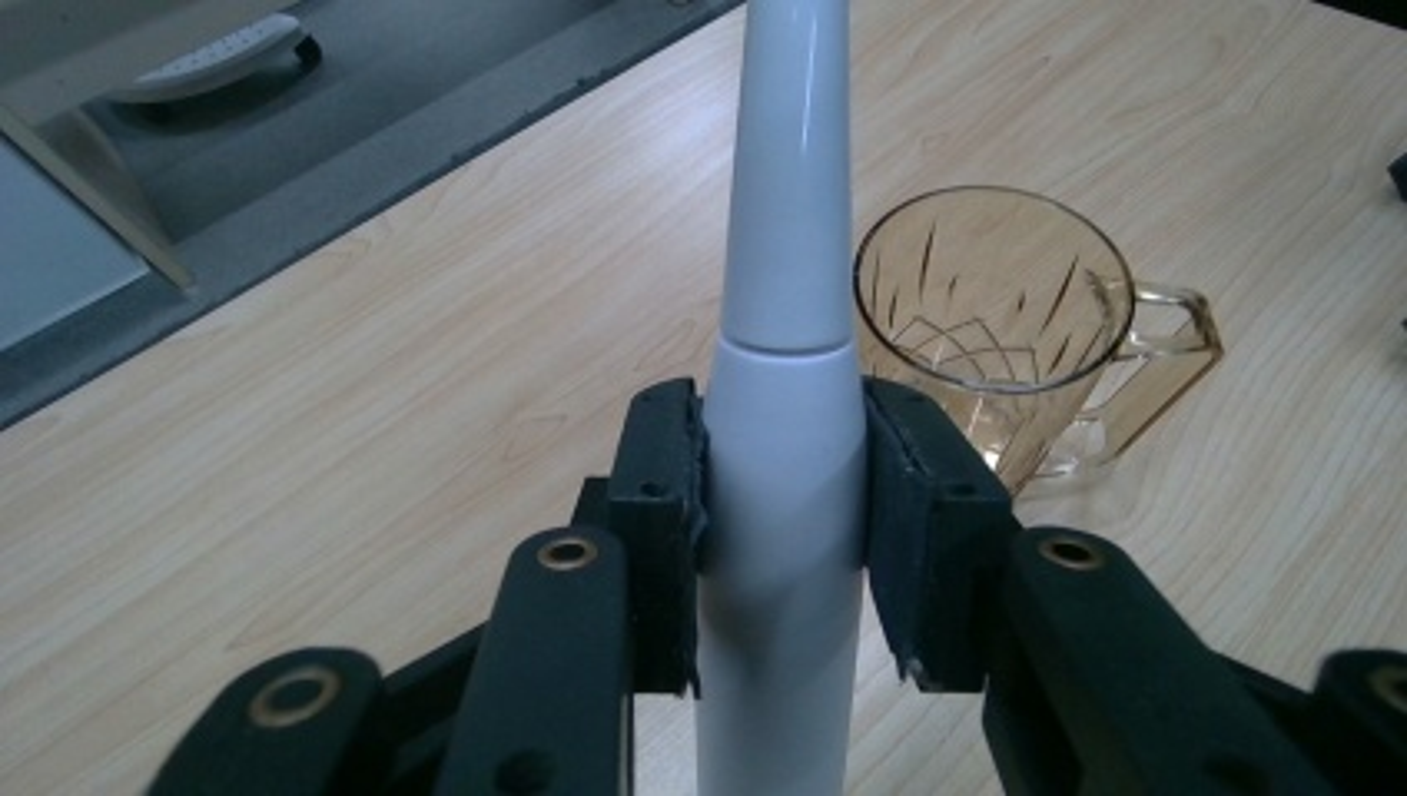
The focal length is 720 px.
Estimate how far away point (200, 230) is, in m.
1.343
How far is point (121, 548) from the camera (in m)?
0.304
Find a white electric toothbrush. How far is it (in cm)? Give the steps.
Position in the image: (784, 406)
Endpoints: (708, 396), (861, 399)
Size in pixels = √((861 − 708)² + (399 − 396)²) = 153 px
Physical size ≈ 1.9 cm
Depth = focal length × physical size / size in pixels = 720 × 1.9 / 153 = 8.9 cm
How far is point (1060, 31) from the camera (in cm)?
42.7
